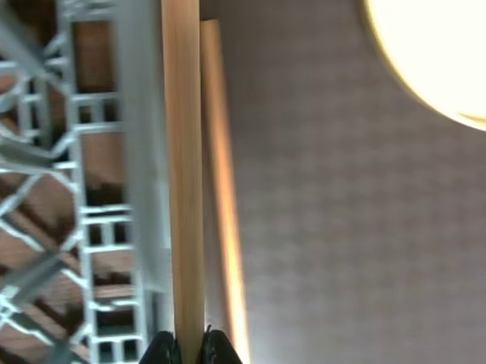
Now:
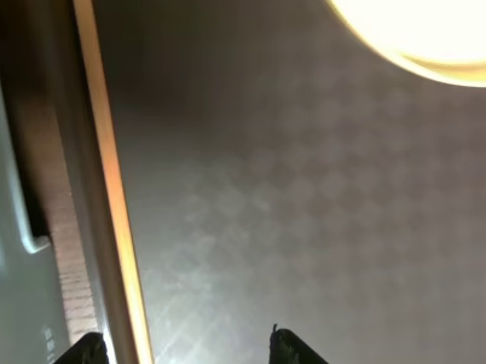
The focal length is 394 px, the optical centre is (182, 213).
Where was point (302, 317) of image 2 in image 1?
[368, 320]
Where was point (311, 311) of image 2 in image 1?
[375, 315]
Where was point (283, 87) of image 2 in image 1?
[356, 132]
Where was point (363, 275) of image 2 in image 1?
[419, 286]
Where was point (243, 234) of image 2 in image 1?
[321, 247]
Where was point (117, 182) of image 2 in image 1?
[226, 200]
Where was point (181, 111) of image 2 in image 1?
[277, 147]
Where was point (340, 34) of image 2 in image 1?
[400, 93]
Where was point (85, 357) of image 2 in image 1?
on the gripper
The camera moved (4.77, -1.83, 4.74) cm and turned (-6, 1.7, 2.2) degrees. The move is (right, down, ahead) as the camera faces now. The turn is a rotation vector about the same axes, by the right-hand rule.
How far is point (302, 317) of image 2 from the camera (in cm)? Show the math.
Match in image 1: (368, 320)
Lens distortion: small
Corrected for the turn = (368, 320) rotated by (6, -1.7, -2.2) degrees = (353, 269)
Parallax in x = 353 − 302 = 51 px
Pixels from centre = 353 − 182 = 171 px
Depth = (focal length × move right − pixels from centre × move ahead) / parallax = (394 × 4.77 − 171 × 4.74) / 51 = (1879.38 − 810.54) / 51 = 1068.84 / 51 = 21.0 cm
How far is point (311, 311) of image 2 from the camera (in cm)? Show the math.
Match in image 1: (375, 315)
Lens distortion: small
Corrected for the turn = (375, 315) rotated by (6, -1.7, -2.2) degrees = (360, 264)
Parallax in x = 360 − 311 = 49 px
Pixels from centre = 360 − 182 = 178 px
Depth = (focal length × move right − pixels from centre × move ahead) / parallax = (394 × 4.77 − 178 × 4.74) / 49 = (1879.38 − 843.72) / 49 = 1035.66 / 49 = 21.1 cm
